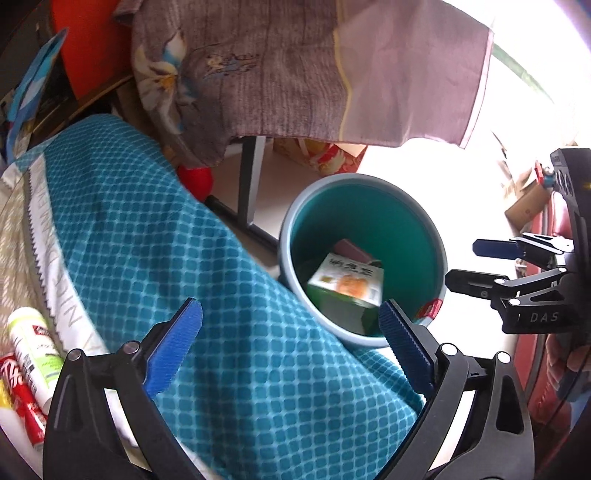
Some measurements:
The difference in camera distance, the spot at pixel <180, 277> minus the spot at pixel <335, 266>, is -15.9 cm.
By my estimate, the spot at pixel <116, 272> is 15.6 cm from the camera.
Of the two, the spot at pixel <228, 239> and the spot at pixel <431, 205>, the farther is the spot at pixel <431, 205>.
